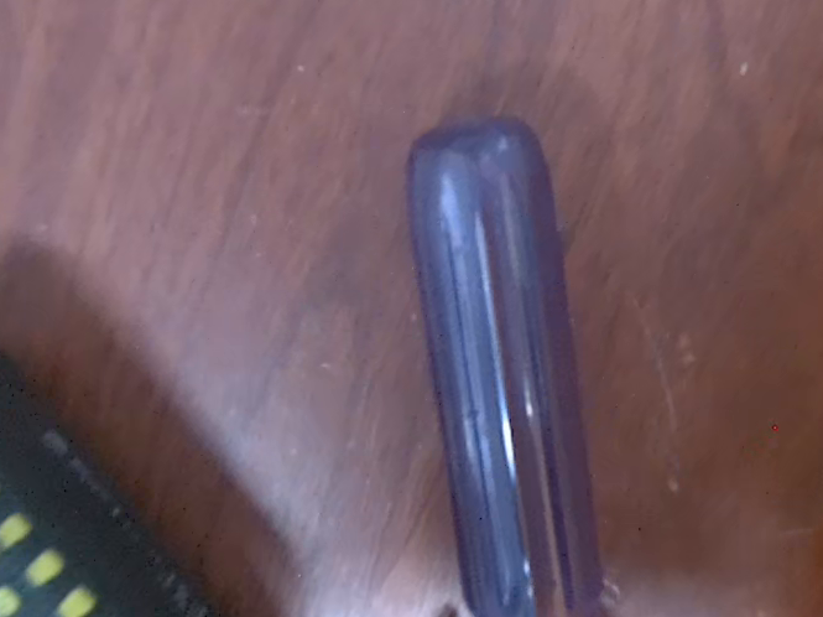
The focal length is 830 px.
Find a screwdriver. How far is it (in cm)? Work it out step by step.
Location: (480, 172)
Endpoints: (463, 588), (599, 570)
Size in pixels = sqrt((599 - 463)^2 + (588 - 570)^2) = 137 px
Physical size: about 1.8 cm
Depth = focal length * physical size / size in pixels = 830 * 1.8 / 137 = 10.9 cm
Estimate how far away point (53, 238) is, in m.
0.114
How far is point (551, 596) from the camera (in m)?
0.108
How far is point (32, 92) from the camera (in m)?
0.110
